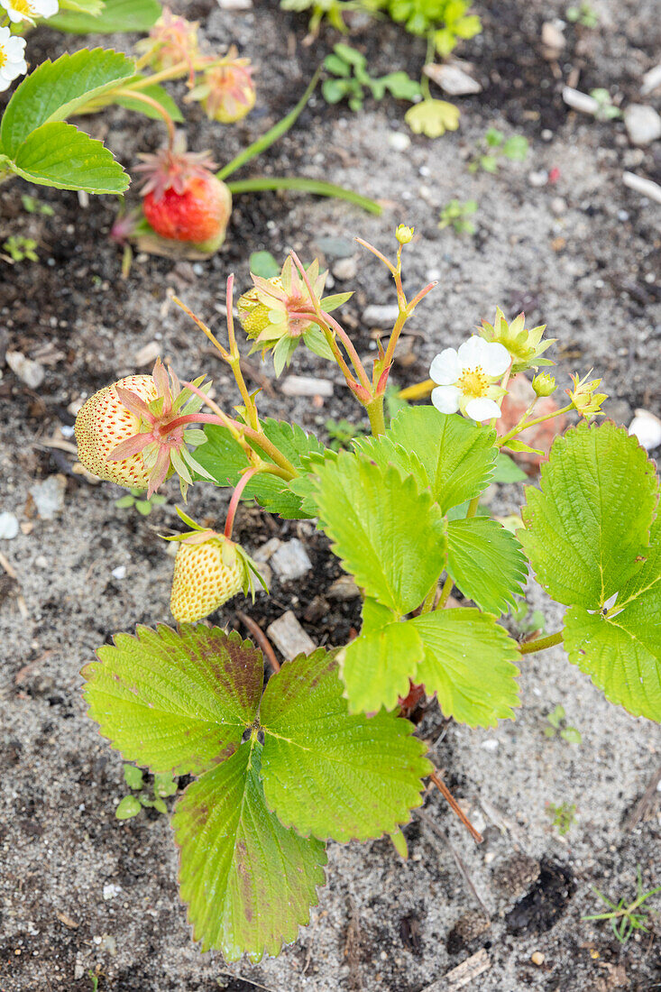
Input: Could you tell me the width of the strawberry plant at pixel (403, 577)? Answer in centimetres. Leave out the unit.
Output: 15.9
Input: Camera-to-green strawberry leaf at pixel (243, 863) range? Answer in centimetres. Leave out the unit.
Output: 27.4
Input: Does the green strawberry leaf at pixel (243, 863) surpass 2cm in width? (Y/N)
Output: Y.
Input: How far off is the strawberry plant at pixel (403, 577) from whoever took this picture? Answer in centimetres. Leave out the unit.
Output: 26.4
Input: How wide do my fingers need to spread to hold the ripening red strawberry at pixel (186, 198)? Answer in centimetres. Leave out the unit.
Output: 2.5
Input: Based on this photo, what's the distance between the strawberry plant at pixel (403, 577) and the green strawberry leaf at pixel (243, 863)? Answer in centimetres. Leave out the unit.
Output: 8.1
Input: Which of these is closer to the viewer: the ripening red strawberry at pixel (186, 198) or the unripe green strawberry at pixel (112, 432)?
Output: unripe green strawberry
